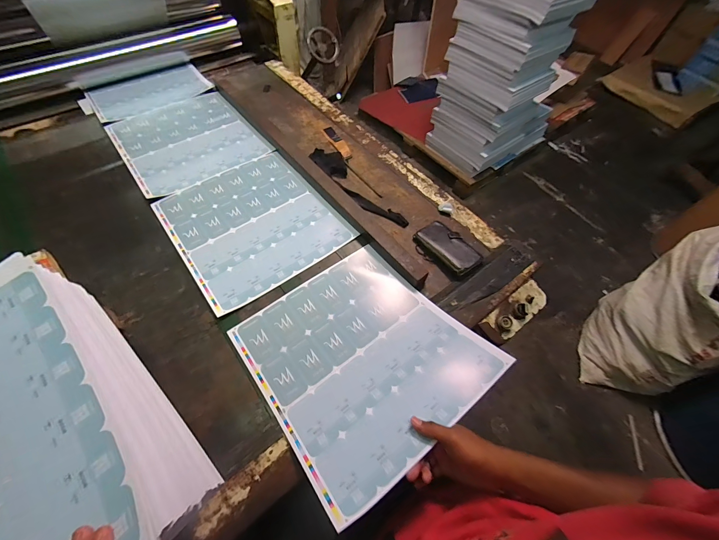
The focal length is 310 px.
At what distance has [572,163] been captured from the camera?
2.073 metres

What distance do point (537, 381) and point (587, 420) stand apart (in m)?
0.223

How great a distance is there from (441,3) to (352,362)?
107.48 inches

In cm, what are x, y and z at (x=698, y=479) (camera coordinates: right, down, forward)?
(122.7, 75.6, 111.3)

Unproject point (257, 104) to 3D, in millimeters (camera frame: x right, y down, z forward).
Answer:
(-337, -546, 1010)

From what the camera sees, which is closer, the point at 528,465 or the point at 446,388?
the point at 528,465

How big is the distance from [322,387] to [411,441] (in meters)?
0.175

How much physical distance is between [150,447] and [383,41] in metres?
2.743

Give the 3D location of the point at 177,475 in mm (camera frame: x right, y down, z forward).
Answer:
(-177, 200, 299)

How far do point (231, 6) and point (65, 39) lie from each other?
557 mm

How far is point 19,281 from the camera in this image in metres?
0.347

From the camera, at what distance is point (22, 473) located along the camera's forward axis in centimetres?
26.3

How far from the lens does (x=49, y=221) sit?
747 millimetres

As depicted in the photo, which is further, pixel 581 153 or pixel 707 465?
pixel 581 153

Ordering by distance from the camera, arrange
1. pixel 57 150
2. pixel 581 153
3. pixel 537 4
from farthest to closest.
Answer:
pixel 581 153, pixel 537 4, pixel 57 150

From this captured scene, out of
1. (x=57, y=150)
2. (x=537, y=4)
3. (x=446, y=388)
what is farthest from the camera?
(x=537, y=4)

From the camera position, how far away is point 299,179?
83.5cm

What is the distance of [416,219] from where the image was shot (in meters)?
0.780

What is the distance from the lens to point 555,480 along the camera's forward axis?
1.296ft

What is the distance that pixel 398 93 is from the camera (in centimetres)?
235.8

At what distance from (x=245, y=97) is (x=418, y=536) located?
1204 mm

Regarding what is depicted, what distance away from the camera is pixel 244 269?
681 mm

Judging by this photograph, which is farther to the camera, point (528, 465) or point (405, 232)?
point (405, 232)
